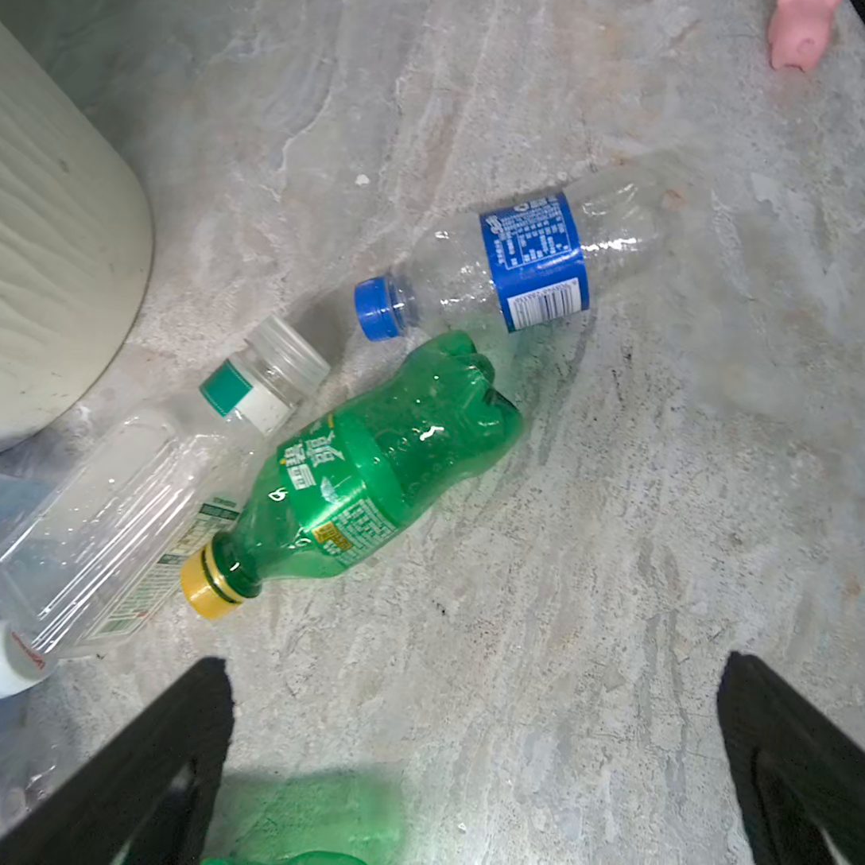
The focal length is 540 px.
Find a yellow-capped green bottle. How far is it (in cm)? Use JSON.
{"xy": [374, 472], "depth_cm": 21.9}
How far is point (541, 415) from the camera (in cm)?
27.7
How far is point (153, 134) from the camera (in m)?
0.365
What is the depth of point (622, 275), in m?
0.295
